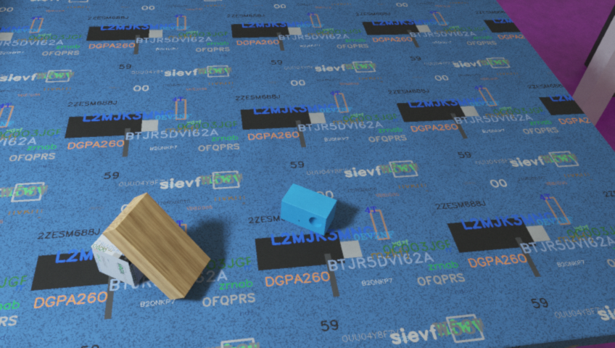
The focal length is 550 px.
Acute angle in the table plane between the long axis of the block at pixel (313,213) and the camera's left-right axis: 24 deg
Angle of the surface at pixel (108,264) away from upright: 0 deg
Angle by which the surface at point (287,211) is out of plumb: 0 deg
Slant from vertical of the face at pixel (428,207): 90 deg
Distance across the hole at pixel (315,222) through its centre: 2 cm
